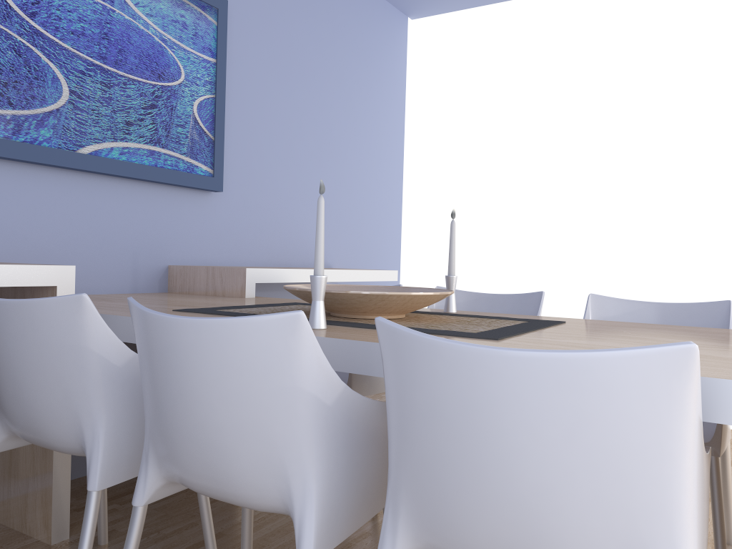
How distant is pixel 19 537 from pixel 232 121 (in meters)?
2.01

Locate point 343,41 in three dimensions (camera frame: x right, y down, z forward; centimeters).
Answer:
(-14, -145, 395)

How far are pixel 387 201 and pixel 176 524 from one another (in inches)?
113

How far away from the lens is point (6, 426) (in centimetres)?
157

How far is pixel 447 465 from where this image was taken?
0.88 metres

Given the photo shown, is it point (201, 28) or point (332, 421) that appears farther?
point (201, 28)

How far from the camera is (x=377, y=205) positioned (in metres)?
4.37

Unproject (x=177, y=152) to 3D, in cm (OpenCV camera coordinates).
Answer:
(-82, -53, 276)

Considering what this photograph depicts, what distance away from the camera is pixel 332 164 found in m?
3.89

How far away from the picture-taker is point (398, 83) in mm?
4572

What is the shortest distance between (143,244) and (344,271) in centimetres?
99

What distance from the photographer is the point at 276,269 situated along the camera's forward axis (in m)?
2.75

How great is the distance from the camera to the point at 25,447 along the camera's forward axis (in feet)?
6.47

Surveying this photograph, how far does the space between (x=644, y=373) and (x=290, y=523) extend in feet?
5.39

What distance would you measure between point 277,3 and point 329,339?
2.66m

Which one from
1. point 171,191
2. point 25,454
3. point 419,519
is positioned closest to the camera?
point 419,519

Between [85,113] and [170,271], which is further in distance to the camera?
[170,271]

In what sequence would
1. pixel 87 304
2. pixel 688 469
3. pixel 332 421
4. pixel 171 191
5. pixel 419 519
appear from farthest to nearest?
pixel 171 191 → pixel 87 304 → pixel 332 421 → pixel 419 519 → pixel 688 469

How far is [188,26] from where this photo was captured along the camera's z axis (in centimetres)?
279

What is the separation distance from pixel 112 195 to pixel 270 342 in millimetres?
1806

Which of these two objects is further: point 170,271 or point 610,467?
point 170,271

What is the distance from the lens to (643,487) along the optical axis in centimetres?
77

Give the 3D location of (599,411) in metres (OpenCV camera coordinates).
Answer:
(0.28, 0.17, 0.77)
